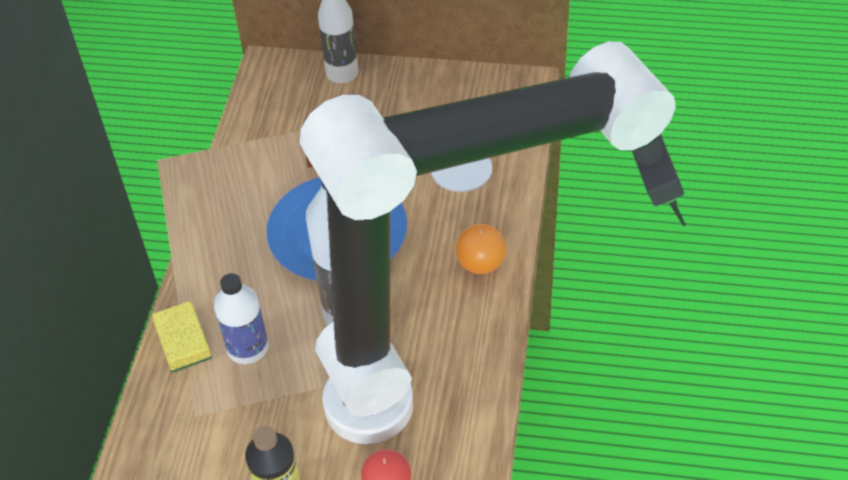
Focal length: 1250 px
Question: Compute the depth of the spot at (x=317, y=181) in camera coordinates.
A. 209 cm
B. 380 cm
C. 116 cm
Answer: A

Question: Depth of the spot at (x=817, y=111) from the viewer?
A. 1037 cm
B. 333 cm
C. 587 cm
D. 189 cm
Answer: B

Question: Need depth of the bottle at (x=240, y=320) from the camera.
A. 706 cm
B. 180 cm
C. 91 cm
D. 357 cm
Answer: B

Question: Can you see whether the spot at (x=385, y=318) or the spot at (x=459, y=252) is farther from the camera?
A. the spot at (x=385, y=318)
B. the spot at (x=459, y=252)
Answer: B

